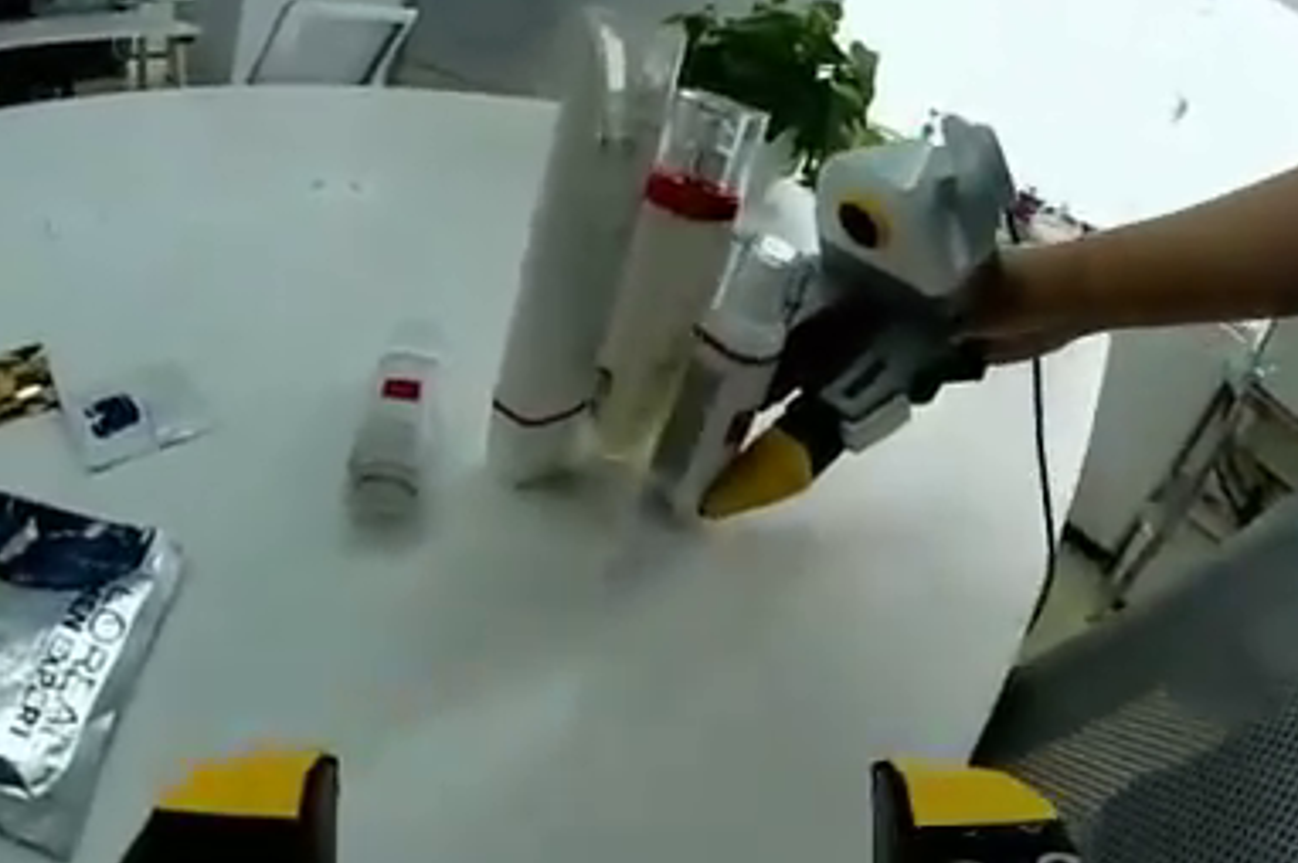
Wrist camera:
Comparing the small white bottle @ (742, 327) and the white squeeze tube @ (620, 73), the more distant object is the small white bottle.
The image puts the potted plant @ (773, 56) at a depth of 854 millimeters.
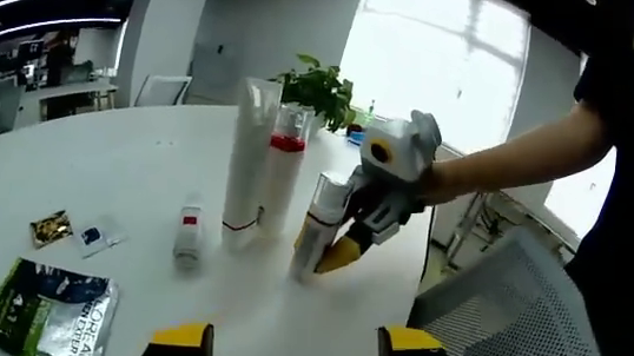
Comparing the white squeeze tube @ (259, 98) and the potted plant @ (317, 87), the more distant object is the potted plant.
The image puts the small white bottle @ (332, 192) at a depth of 210 millimeters.
